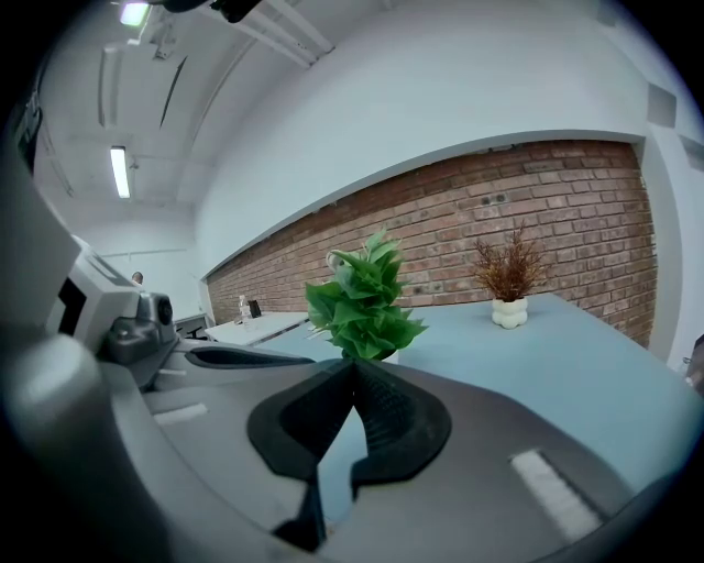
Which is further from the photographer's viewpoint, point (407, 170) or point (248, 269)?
point (248, 269)

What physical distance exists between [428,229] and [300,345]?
0.73 metres

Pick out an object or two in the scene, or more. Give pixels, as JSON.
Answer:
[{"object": "plant", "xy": [362, 299]}]

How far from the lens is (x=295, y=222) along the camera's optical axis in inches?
44.39

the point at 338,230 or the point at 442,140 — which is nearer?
the point at 442,140

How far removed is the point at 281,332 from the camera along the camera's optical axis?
0.87 meters

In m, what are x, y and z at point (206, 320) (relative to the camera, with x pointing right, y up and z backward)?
(-2.878, -0.821, -2.556)

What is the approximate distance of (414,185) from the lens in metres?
0.70

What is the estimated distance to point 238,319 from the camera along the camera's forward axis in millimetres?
1165

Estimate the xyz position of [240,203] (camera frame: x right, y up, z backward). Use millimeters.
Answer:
(-1070, 704, -1310)

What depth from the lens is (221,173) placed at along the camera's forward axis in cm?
158.3

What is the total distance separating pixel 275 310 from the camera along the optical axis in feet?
4.62

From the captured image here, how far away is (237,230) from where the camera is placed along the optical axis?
1.39 metres

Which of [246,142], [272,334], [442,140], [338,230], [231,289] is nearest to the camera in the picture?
[442,140]

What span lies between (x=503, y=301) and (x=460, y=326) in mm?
152

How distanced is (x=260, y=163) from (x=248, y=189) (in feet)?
0.86

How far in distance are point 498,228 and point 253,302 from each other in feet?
5.56

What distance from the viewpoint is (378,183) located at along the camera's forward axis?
2.583ft
